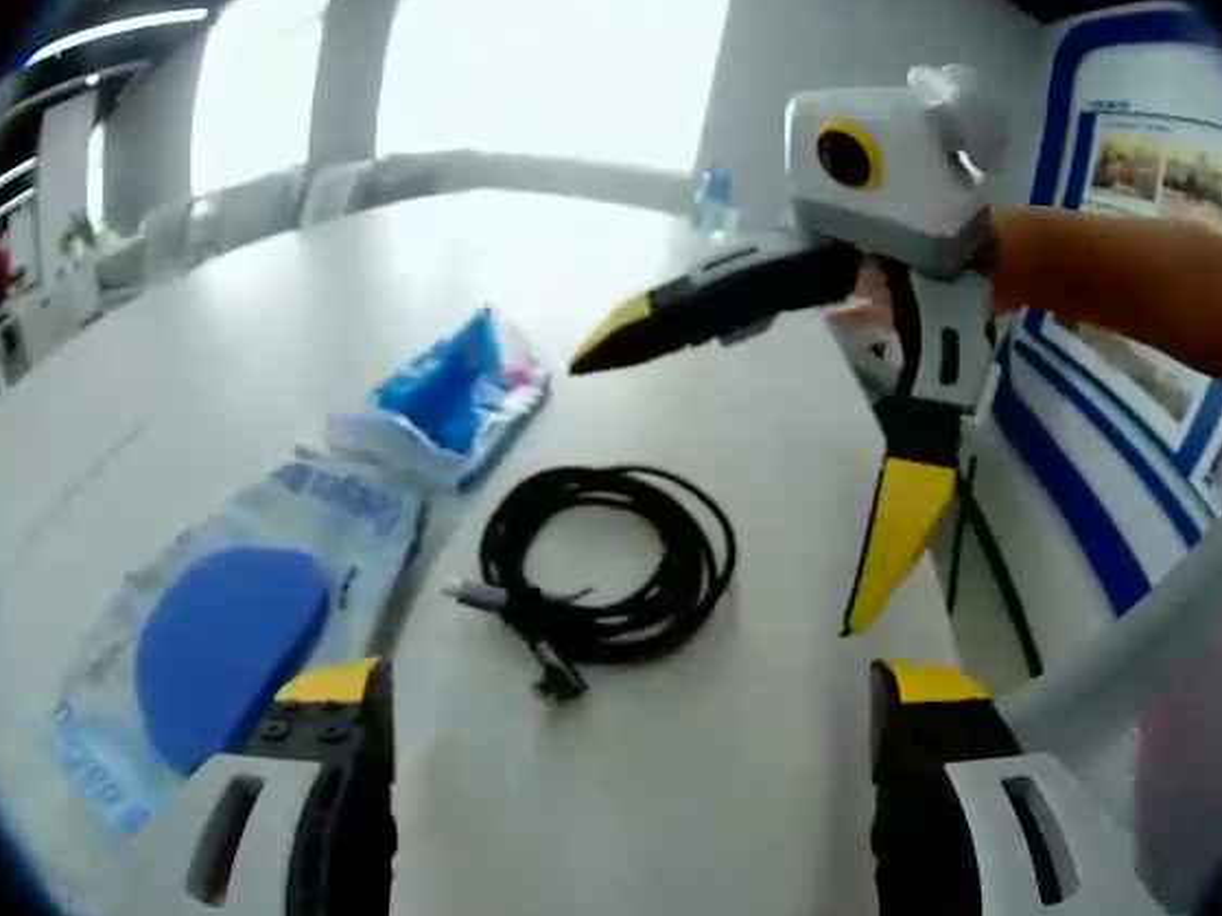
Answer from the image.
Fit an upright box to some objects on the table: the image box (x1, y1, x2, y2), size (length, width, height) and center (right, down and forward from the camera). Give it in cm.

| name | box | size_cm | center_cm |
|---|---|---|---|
| coiled black cable | [448, 466, 737, 702] | [12.3, 10.7, 1.6] | [-0.6, 4.4, 19.6] |

